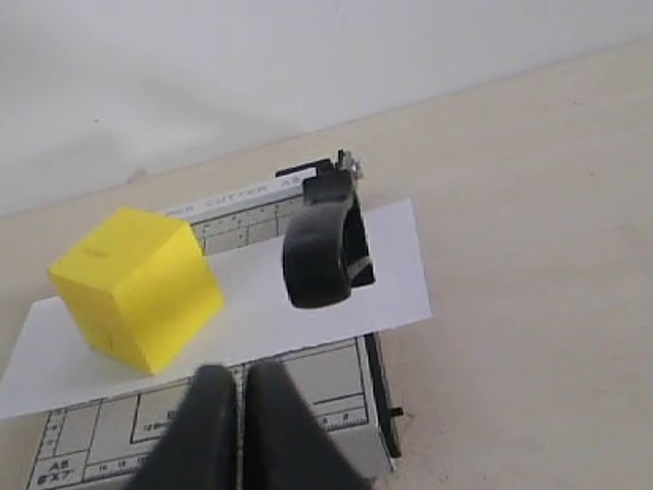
Q1. Is the paper at (52, 370) less or more of a hazard to an arm working on the right side of the view than to one on the left?
A1. less

Q2. The cube at (138, 286) would vanish from the frame earliest under a pan in which direction, left or right?
A2. right

